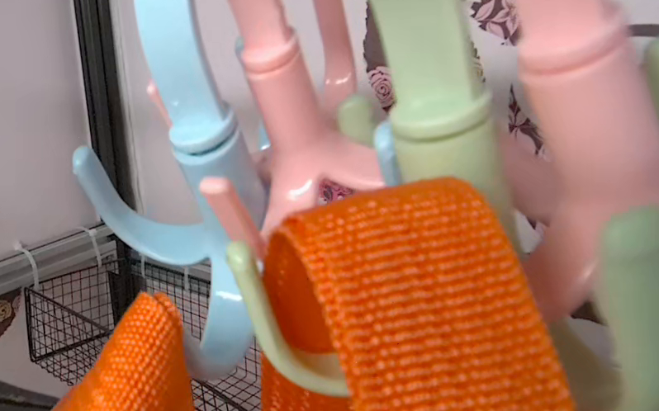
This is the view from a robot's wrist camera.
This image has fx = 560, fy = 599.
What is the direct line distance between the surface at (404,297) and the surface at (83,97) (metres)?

0.596 meters

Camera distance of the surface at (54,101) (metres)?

0.561 meters

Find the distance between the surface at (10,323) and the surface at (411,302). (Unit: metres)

0.575 meters

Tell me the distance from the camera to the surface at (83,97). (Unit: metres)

0.595 meters

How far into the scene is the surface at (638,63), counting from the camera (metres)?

0.102 meters

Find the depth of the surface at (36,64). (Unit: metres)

0.538 meters

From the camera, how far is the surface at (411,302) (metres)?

0.089 meters

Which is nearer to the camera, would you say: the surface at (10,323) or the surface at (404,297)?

The surface at (404,297)

